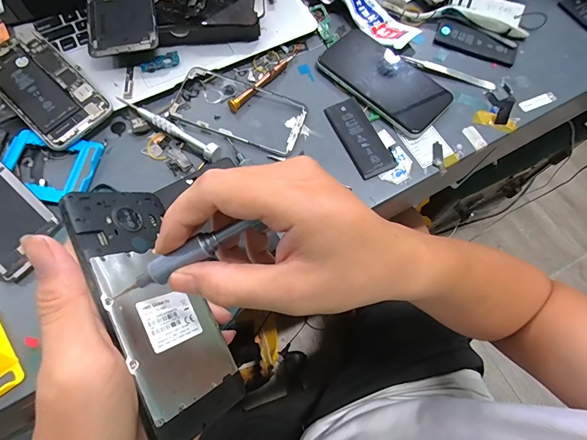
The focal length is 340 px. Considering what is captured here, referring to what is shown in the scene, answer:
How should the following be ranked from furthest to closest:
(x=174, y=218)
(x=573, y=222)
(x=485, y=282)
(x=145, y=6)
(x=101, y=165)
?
(x=573, y=222) > (x=145, y=6) > (x=101, y=165) > (x=485, y=282) > (x=174, y=218)

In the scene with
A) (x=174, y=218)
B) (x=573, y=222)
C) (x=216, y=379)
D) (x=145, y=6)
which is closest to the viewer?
(x=174, y=218)

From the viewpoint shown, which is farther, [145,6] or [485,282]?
[145,6]

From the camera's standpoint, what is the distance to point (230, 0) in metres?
0.392

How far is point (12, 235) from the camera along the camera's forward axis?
310 millimetres

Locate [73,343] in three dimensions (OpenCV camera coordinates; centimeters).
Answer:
(-10.3, 5.8, 16.0)

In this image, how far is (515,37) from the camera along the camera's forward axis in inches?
16.24

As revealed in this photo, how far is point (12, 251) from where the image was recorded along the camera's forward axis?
307 millimetres

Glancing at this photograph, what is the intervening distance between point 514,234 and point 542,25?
845mm

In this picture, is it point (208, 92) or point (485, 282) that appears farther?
point (208, 92)

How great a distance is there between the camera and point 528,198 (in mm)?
1066

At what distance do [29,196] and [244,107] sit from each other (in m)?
0.227

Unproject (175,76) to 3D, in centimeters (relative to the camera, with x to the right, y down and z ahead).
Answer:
(-13.2, -15.9, 37.9)

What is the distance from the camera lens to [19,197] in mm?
320

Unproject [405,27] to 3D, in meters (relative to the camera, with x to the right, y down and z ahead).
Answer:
(0.136, -0.235, 0.415)

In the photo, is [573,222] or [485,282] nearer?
[485,282]

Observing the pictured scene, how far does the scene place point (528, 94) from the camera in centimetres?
38.5

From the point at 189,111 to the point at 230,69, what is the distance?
72 millimetres

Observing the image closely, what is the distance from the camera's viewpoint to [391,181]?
0.349m

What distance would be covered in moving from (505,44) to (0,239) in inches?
22.74

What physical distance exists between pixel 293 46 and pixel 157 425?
15.73 inches

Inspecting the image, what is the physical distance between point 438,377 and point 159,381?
421 mm

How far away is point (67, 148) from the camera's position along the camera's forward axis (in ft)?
1.134
